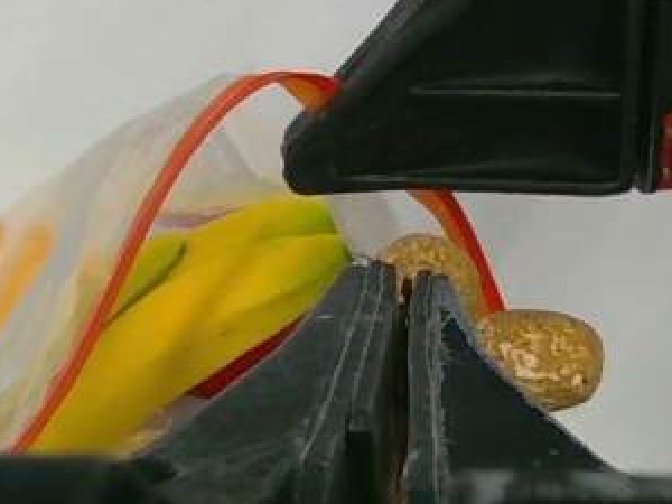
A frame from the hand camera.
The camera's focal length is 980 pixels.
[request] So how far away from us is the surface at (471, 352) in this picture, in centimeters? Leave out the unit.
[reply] 10.6
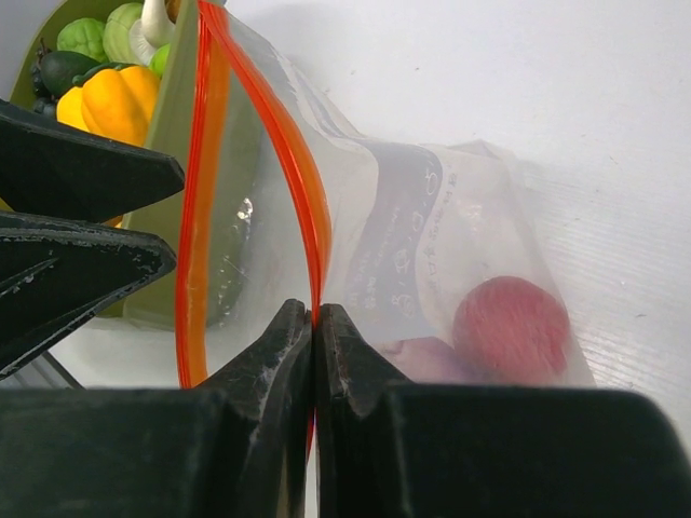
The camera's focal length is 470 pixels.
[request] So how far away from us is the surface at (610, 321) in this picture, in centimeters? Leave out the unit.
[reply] 32.8
